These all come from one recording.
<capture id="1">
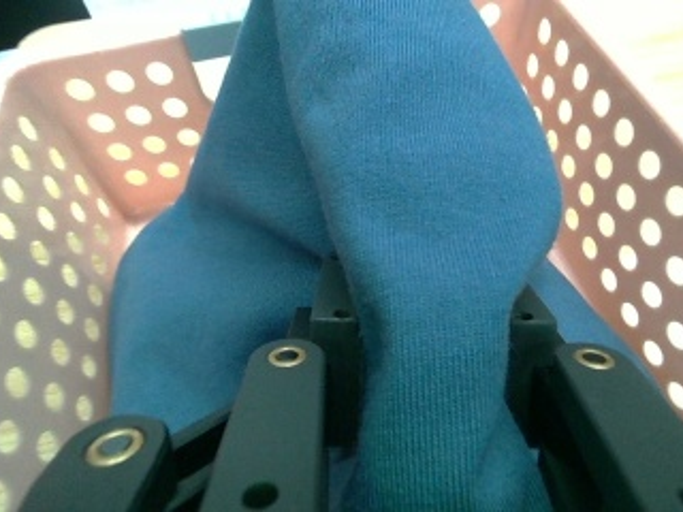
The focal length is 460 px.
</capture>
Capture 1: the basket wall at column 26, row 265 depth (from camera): 154 mm
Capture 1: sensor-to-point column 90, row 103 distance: 189 mm
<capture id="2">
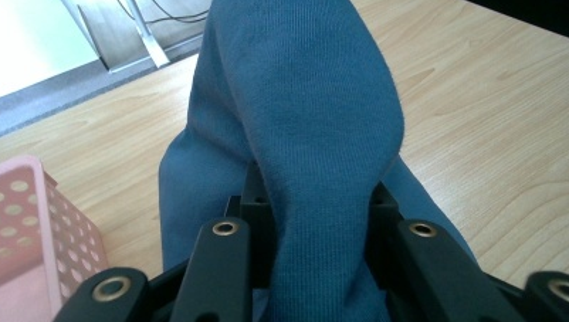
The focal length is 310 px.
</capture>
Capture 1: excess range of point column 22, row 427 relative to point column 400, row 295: 62 mm
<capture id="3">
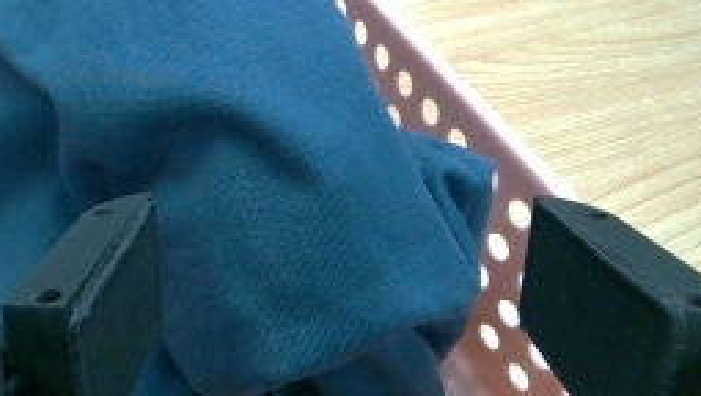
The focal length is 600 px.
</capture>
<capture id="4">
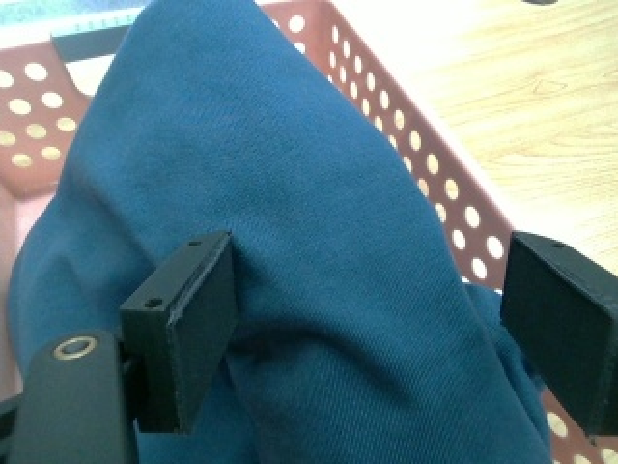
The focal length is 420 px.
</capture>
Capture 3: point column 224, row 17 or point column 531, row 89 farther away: point column 531, row 89
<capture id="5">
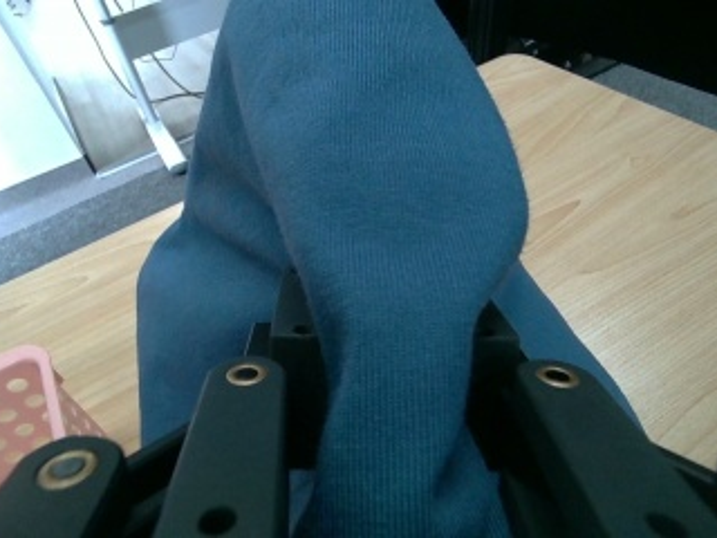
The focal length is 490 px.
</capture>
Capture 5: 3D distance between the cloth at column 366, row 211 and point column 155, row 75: 2261 mm
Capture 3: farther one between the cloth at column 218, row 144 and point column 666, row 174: point column 666, row 174
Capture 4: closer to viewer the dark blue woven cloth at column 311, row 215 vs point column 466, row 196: the dark blue woven cloth at column 311, row 215
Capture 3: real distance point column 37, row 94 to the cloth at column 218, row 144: 60 mm
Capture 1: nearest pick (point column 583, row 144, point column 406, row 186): point column 406, row 186
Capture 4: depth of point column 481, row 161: 273 mm
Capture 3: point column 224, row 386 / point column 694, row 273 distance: 88 mm
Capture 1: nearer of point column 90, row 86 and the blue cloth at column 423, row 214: the blue cloth at column 423, row 214
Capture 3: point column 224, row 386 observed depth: 124 mm
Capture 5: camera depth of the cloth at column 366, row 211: 80 mm
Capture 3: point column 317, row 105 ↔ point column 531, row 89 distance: 230 mm
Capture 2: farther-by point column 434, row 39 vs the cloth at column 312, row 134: 298 mm
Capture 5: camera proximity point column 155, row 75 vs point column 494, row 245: point column 494, row 245
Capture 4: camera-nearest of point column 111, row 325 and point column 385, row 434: point column 385, row 434
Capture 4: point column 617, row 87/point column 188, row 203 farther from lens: point column 617, row 87
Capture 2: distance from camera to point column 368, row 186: 76 mm
